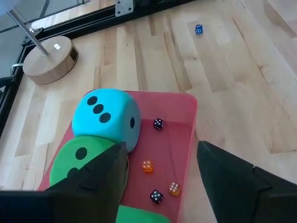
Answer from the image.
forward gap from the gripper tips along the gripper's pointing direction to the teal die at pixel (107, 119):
6.2 inches
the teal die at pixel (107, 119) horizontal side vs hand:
left
